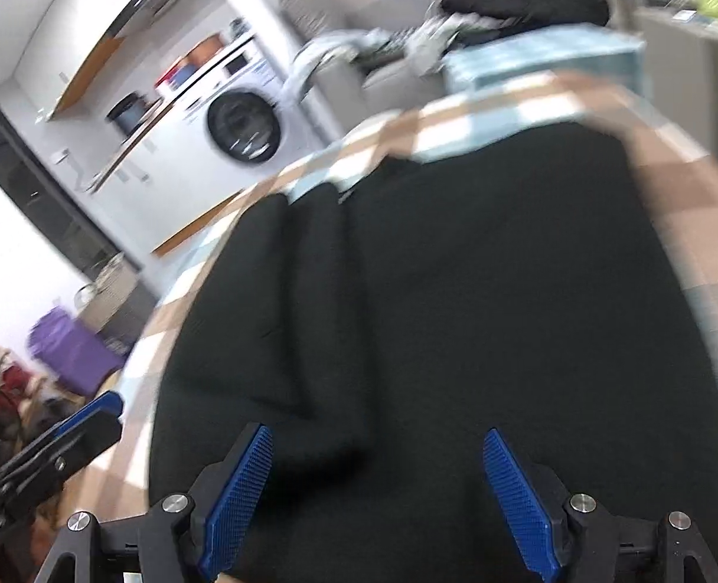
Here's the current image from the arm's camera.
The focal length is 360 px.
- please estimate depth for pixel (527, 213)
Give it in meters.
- Along the camera's viewing axis, pixel (527, 213) is 0.21 m out.
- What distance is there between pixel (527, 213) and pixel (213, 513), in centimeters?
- The distance of pixel (527, 213) from pixel (213, 513) is about 22 cm.
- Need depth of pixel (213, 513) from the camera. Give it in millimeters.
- The estimated depth of pixel (213, 513) from the camera is 62 mm.
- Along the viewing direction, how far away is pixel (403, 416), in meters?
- Along the camera's viewing axis, pixel (403, 416) is 0.16 m out.
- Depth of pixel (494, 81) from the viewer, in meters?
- From the lens, pixel (494, 81) is about 0.83 m away.
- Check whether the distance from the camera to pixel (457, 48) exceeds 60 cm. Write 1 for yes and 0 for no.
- 1
